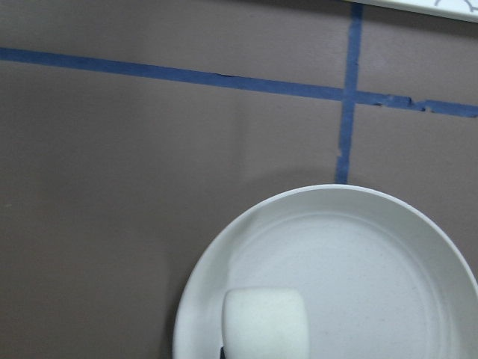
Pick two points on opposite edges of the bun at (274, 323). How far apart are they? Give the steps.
Physical size ≈ 3.5 cm
Opposite edges: (222, 323), (308, 323)
Size in the image = 308 - 222 = 86 px
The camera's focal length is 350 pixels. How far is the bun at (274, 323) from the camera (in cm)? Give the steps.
Distance from the camera = focal length × physical size / size in the image = 350 × 3.5 / 86 = 14.2 cm
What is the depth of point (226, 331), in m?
0.14
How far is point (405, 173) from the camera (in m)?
0.25
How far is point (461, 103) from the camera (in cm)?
25.9
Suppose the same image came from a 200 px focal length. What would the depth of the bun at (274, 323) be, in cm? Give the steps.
Distance from the camera = focal length × physical size / size in the image = 200 × 3.5 / 86 = 8.1 cm
